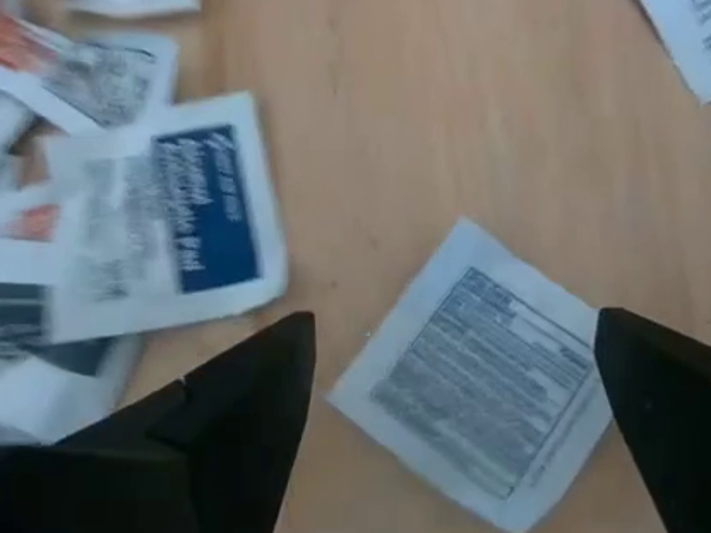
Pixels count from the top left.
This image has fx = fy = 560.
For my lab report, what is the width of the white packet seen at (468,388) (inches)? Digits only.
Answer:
2
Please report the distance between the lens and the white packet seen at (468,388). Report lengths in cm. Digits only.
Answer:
12
